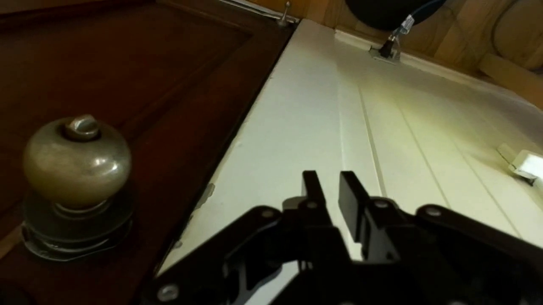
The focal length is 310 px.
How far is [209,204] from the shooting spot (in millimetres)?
215

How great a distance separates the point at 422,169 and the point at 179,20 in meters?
0.628

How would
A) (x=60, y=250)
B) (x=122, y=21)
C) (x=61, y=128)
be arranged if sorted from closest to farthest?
(x=61, y=128) → (x=60, y=250) → (x=122, y=21)

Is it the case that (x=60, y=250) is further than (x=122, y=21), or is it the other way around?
(x=122, y=21)

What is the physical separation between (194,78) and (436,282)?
18.53 inches

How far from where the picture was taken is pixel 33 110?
1.047 feet

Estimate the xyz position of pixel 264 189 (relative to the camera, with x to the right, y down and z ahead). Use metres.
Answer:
(-0.007, 0.028, 0.244)

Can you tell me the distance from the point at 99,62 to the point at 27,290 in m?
0.361

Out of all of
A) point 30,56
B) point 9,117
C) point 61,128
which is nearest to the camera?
point 61,128

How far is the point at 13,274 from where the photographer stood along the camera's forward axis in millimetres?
176

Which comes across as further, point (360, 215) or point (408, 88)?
point (408, 88)

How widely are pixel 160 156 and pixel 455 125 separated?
46.0 centimetres

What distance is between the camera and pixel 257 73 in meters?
0.557

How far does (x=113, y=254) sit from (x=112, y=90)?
26.2 cm

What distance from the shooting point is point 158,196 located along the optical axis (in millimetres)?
258

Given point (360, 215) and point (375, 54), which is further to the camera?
point (375, 54)

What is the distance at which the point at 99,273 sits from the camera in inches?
7.51

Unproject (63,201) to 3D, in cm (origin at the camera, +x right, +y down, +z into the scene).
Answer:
(-11.9, 2.7, 17.6)

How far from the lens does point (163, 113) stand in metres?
0.378

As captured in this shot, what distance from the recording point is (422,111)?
52.9 cm

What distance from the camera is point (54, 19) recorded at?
0.520 m

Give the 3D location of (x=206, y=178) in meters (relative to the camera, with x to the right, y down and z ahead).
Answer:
(-0.063, 0.023, 0.292)

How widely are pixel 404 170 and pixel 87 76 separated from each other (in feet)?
1.340
